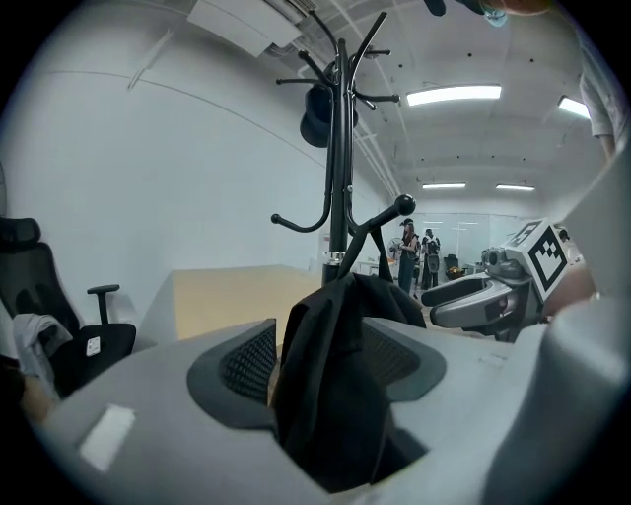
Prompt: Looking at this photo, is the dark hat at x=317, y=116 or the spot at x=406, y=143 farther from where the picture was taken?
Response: The spot at x=406, y=143.

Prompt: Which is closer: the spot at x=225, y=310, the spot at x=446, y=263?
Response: The spot at x=225, y=310.

